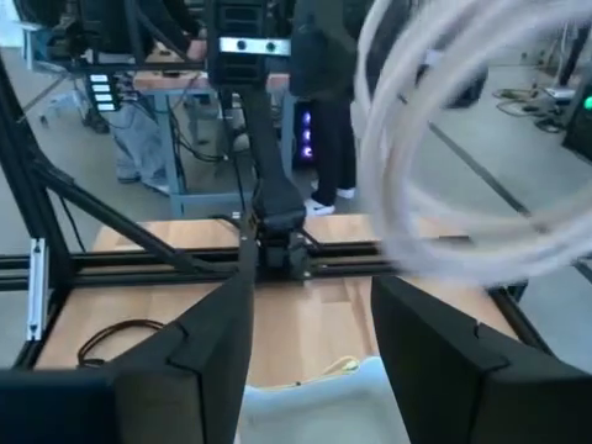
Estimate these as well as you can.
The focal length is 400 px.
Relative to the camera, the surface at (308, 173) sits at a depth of 2.79 meters.
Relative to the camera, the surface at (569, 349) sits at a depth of 1.66 meters.
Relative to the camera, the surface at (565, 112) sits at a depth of 3.76 meters.
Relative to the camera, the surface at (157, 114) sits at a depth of 1.82 meters.
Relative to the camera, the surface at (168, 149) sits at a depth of 1.92 meters.
